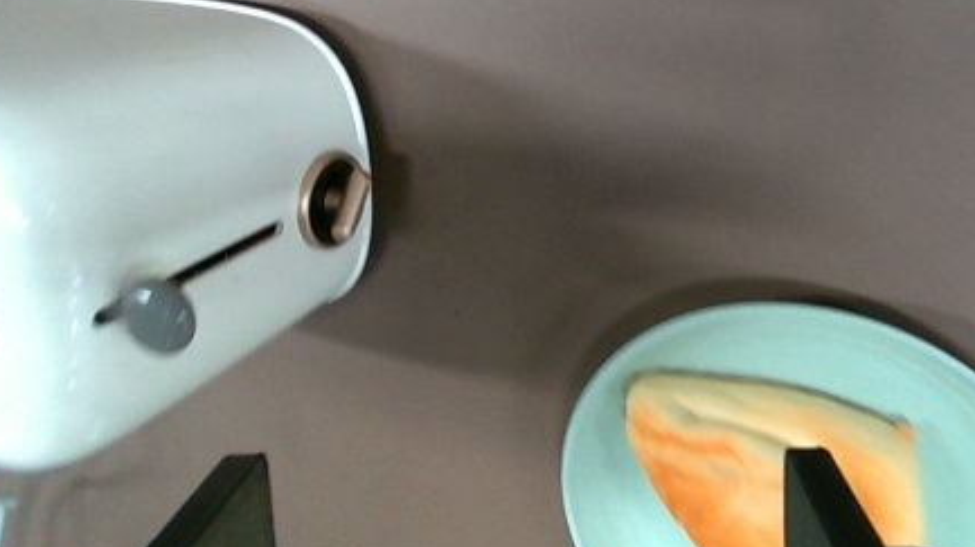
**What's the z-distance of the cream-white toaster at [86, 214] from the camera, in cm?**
24.9 cm.

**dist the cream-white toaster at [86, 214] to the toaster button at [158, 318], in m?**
0.038 m.

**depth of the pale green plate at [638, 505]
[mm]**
379 mm.

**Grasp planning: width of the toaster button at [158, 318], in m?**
0.022 m.

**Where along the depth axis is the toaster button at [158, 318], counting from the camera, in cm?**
24.3 cm.

